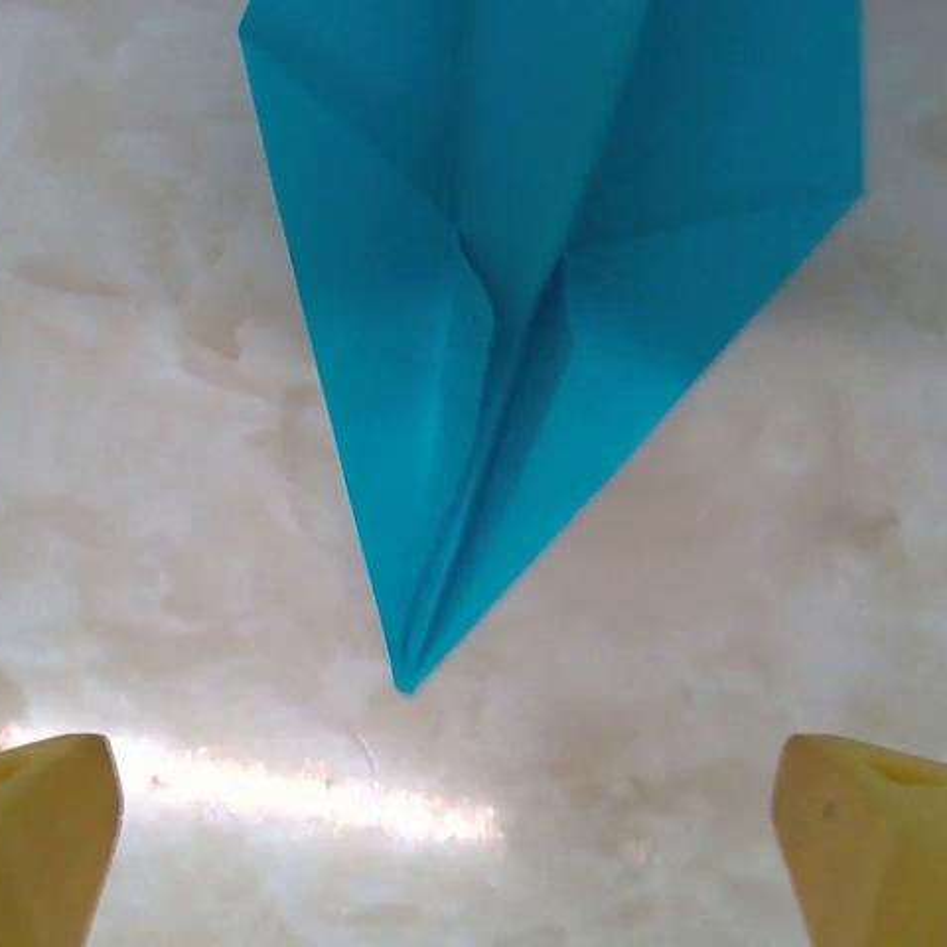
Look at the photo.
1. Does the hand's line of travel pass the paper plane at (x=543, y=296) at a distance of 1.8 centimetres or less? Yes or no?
no
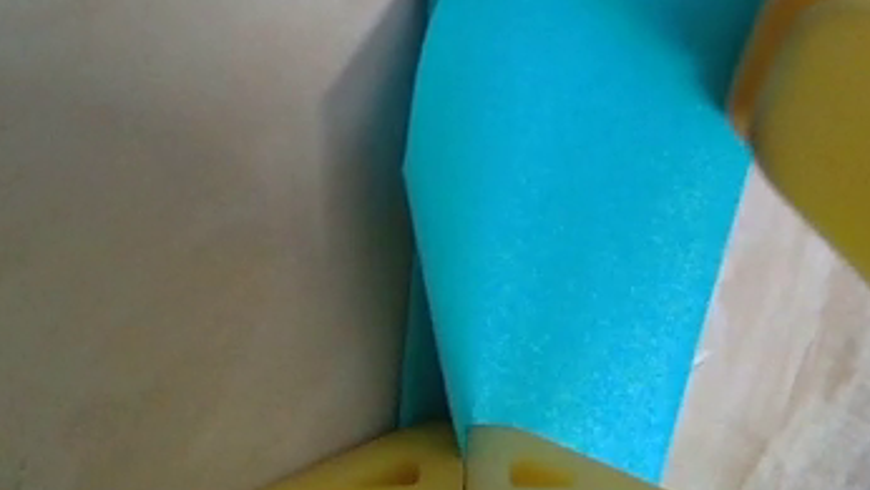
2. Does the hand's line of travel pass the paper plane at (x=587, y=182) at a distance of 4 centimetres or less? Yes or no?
yes
